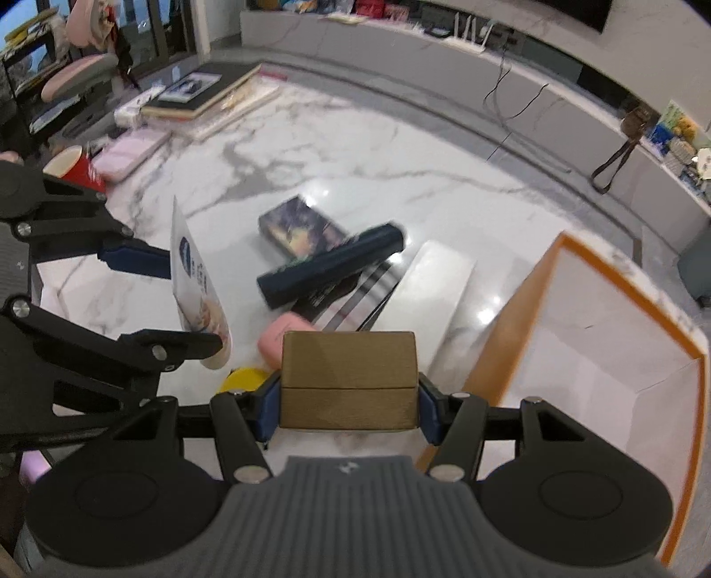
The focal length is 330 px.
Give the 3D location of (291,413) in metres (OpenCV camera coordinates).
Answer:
(-0.022, 0.043, 0.119)

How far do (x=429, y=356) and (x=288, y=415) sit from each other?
0.161 metres

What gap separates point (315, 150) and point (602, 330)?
421 mm

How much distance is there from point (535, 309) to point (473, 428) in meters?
0.141

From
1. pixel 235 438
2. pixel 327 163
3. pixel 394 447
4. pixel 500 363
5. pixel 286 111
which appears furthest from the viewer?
pixel 286 111

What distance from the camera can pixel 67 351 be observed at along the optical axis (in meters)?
0.082

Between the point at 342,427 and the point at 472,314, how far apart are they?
23.2cm

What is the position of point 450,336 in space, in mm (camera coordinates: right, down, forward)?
(93, 35, 298)

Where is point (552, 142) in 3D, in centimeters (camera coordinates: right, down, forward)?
(93.4, -72.4, 120.6)

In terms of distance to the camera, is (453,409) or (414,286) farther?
(414,286)

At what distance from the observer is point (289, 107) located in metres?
0.509

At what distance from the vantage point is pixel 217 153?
0.429 metres

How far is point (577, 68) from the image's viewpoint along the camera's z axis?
103.0cm

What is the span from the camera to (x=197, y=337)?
140 millimetres

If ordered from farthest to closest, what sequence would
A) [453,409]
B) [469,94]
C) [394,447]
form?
[469,94], [394,447], [453,409]

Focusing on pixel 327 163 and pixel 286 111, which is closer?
pixel 327 163

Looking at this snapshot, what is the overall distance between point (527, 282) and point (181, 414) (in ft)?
0.911

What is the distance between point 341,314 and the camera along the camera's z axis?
28.1 centimetres

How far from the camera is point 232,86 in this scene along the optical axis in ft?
1.538

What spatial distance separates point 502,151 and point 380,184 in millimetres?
1104

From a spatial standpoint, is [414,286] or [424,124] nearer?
[414,286]

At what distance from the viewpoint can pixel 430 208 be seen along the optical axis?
38.6 centimetres

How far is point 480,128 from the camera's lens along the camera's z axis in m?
1.282
